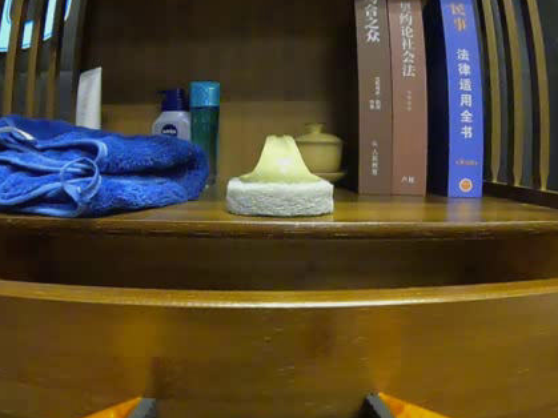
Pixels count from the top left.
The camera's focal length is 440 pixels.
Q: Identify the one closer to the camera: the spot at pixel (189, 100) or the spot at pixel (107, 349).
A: spot at pixel (107, 349)
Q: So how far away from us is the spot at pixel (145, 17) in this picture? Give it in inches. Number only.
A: 21.9
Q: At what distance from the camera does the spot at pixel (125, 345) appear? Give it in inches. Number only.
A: 5.4
